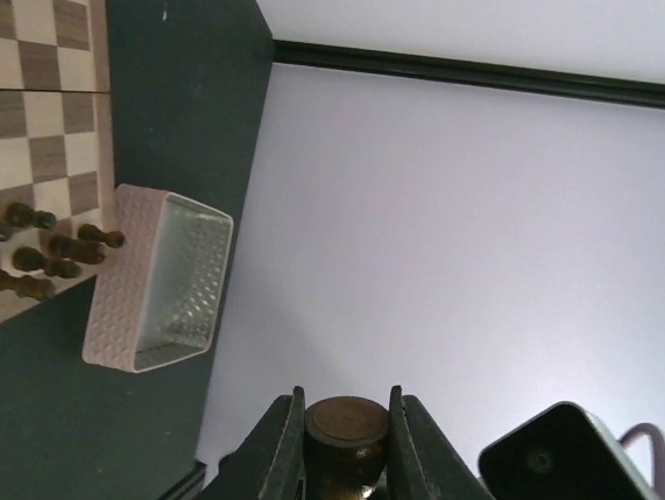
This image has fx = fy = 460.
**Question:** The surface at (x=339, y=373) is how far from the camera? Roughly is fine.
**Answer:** 75 cm.

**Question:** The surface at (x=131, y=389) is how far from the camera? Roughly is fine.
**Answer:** 51 cm.

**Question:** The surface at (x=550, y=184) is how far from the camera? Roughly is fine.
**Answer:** 74 cm.

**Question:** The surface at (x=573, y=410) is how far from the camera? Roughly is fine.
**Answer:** 15 cm.

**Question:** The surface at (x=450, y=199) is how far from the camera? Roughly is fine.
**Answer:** 76 cm.

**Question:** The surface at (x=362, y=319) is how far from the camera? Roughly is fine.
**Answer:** 76 cm.

